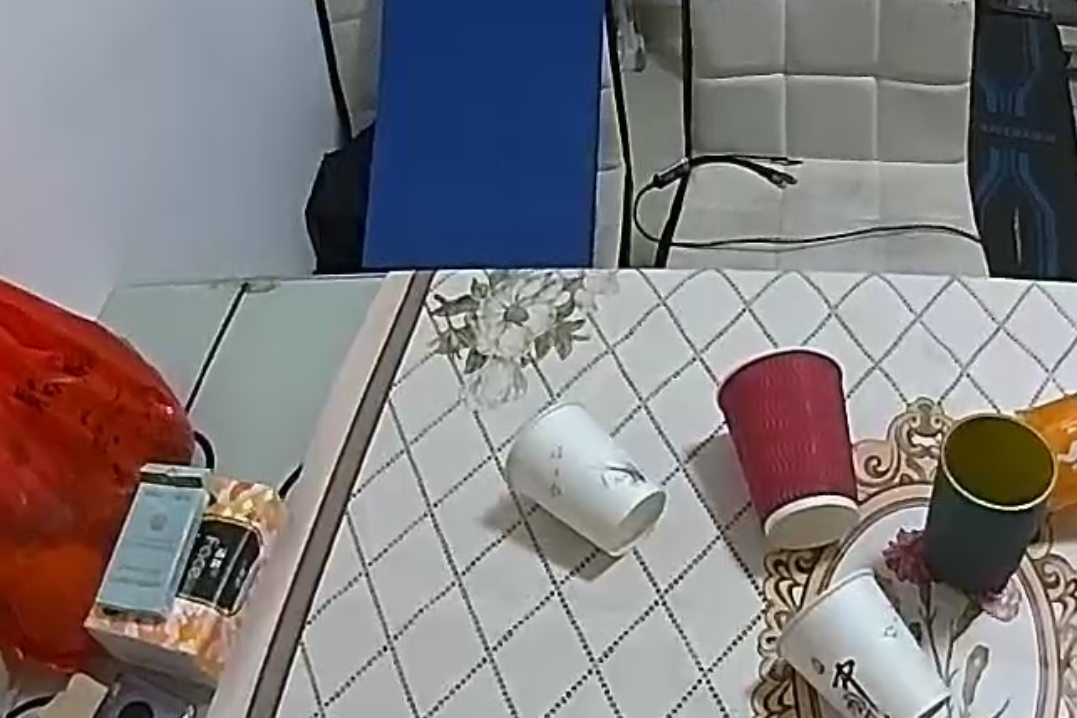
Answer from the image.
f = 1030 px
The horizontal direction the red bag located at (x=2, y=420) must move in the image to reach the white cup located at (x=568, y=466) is right.
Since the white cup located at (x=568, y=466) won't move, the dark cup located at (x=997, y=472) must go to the left in the image to meet it.
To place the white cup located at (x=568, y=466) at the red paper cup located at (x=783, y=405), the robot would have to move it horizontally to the right in the image.
